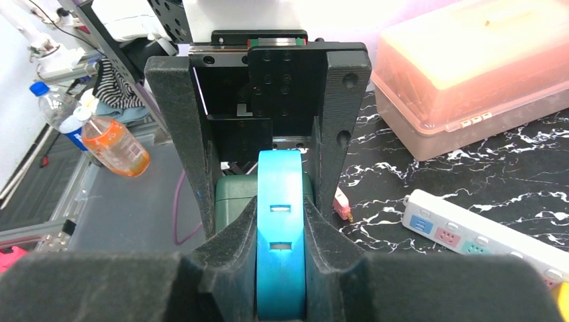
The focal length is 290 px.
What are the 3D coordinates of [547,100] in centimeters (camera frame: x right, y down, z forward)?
(49.5, -11.9, 54.2)

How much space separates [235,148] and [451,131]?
44.6 cm

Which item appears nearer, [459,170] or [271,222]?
[271,222]

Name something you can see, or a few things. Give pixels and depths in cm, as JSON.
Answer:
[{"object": "green cube", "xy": [235, 191], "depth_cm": 16.7}, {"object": "blue plug", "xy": [280, 201], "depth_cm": 10.5}, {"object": "socket", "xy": [483, 235], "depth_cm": 41.4}]

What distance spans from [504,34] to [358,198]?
36.9cm

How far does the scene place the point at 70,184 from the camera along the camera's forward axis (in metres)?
0.788

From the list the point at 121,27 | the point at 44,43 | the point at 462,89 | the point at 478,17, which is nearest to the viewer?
the point at 121,27

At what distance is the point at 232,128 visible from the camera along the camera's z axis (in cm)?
18.0

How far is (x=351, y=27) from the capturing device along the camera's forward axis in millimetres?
677

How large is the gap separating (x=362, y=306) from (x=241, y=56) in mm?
136

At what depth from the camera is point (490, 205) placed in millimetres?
516

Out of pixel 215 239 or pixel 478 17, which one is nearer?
pixel 215 239

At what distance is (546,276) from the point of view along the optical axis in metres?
0.387

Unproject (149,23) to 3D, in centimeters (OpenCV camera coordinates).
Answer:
(-14.3, -14.9, 30.5)

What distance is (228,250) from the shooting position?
0.079 meters

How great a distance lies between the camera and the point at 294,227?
102 millimetres

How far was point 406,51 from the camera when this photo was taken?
50.0 centimetres

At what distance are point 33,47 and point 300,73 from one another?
1.370 metres
